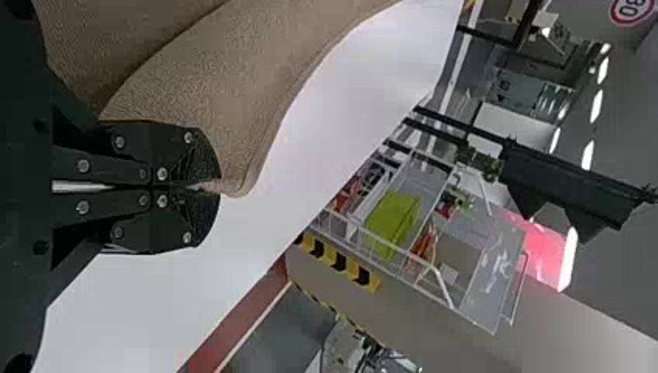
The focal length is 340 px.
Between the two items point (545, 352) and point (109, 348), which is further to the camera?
point (545, 352)

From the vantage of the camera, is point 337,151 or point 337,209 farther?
point 337,209

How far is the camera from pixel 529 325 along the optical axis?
6.923ft

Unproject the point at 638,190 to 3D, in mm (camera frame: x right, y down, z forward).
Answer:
(1736, 30, 1904)

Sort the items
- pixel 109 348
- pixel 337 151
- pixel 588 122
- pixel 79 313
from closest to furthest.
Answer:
pixel 79 313 → pixel 109 348 → pixel 337 151 → pixel 588 122

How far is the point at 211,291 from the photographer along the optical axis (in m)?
0.462

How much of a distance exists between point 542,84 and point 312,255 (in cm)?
1072.1

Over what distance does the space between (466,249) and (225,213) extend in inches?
94.95

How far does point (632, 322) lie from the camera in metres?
2.913

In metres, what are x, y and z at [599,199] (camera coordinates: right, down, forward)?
(1.576, 0.086, 1.980)

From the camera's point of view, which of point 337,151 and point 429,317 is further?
point 429,317

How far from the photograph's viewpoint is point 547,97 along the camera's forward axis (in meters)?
10.231

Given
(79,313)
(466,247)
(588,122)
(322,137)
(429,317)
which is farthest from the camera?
(588,122)

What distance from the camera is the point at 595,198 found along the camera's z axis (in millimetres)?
1988

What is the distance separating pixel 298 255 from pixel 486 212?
140.7 cm

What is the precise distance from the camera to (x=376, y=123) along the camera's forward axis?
29.50 inches

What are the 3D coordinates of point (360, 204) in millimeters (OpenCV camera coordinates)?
(177, 127, 2243)

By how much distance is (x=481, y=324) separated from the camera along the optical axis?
5.479 feet

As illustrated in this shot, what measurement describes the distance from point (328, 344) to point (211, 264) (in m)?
6.867

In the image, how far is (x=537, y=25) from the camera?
69.98 inches

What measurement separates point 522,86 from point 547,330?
10.399 meters

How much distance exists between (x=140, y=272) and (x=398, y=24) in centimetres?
55.9

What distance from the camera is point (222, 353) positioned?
2.662 metres
